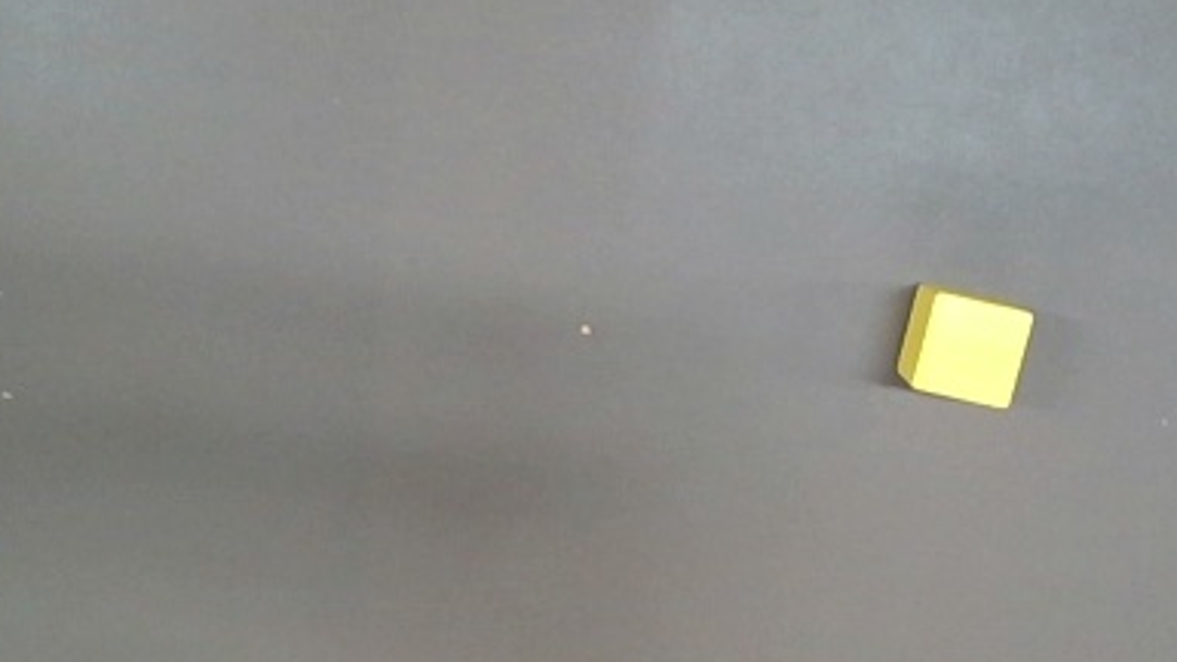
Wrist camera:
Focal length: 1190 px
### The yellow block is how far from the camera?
About 22.8 inches

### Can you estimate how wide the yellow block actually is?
About 2.2 inches

